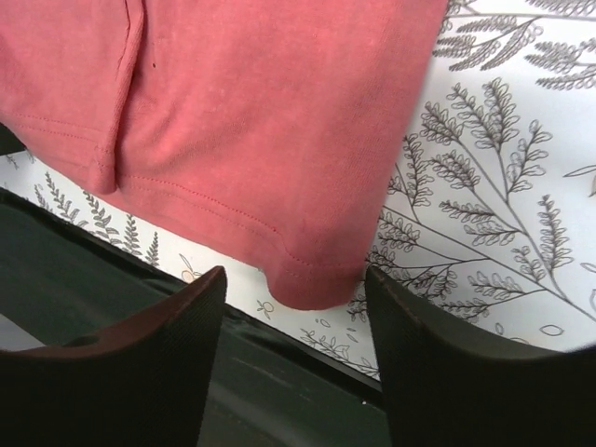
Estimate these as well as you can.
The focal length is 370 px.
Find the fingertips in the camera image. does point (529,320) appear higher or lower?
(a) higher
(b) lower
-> b
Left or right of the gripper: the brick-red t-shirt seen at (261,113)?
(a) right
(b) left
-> b
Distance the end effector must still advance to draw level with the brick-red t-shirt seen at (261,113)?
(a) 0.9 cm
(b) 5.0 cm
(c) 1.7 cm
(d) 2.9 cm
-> b
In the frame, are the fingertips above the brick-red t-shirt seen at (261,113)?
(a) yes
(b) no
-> b
